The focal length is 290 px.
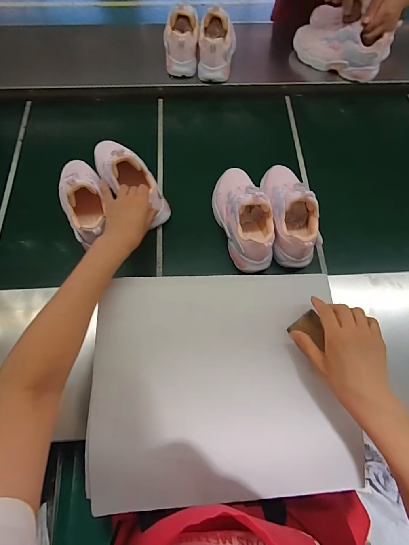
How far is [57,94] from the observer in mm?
703

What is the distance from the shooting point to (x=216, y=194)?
1.932 ft

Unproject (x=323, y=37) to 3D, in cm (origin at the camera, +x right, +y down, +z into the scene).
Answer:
(27.5, -54.4, 67.5)

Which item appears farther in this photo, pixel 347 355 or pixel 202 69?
pixel 202 69

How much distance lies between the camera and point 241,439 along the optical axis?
14.98 inches

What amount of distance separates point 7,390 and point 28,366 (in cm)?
3.0

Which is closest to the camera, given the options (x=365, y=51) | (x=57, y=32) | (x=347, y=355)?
(x=347, y=355)

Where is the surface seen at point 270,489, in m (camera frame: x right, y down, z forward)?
(0.081, 0.266, 0.357)

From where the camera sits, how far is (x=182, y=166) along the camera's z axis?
90.5 cm

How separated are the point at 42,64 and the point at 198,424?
2.580m

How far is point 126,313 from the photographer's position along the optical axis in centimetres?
42.7

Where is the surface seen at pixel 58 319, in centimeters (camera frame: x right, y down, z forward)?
(-18.1, 5.8, 36.1)

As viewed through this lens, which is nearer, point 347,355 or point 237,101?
point 347,355

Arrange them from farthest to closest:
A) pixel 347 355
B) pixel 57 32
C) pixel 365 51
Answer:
pixel 57 32 → pixel 365 51 → pixel 347 355

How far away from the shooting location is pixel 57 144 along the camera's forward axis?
2.340 ft

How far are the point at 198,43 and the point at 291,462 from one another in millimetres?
825

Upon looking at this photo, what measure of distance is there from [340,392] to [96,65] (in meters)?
2.764

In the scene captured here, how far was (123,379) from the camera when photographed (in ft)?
1.324

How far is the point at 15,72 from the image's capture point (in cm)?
192.7

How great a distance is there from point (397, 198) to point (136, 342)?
723 mm

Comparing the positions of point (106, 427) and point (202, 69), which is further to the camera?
point (202, 69)

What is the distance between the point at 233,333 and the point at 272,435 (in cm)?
14.0

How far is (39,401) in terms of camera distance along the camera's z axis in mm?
309
